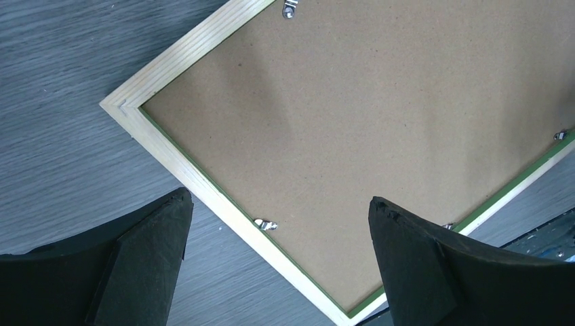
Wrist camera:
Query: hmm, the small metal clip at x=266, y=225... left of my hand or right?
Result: For the small metal clip at x=266, y=225, it's left.
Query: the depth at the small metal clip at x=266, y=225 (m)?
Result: Somewhere near 0.259 metres.
